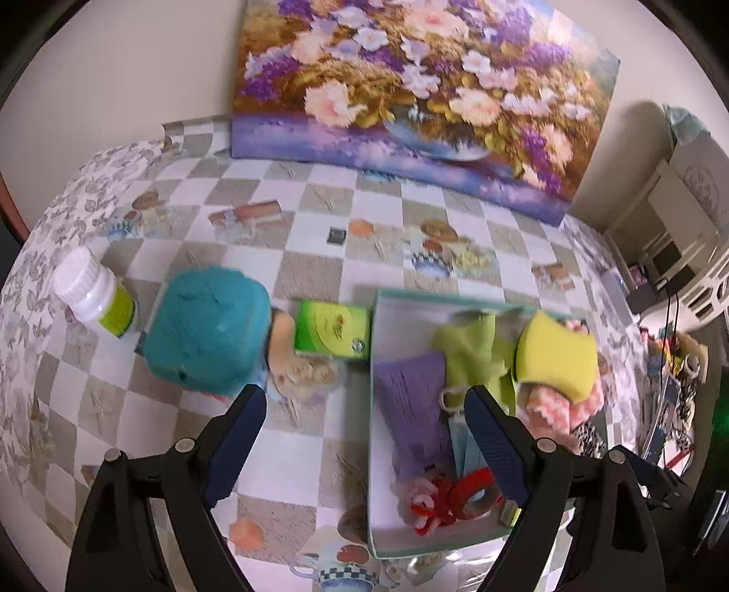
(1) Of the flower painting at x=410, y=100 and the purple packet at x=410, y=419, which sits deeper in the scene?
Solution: It's the flower painting.
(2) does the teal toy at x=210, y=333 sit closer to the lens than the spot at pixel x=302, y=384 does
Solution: Yes.
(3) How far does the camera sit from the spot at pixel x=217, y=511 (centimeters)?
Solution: Around 16.7 cm.
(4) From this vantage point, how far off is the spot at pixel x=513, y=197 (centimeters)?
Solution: That's 39.8 cm.
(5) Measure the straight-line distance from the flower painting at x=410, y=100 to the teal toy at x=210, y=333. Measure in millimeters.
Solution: Somewhere around 380 mm.
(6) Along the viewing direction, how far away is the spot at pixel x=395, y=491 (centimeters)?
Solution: That's 20.0 cm.
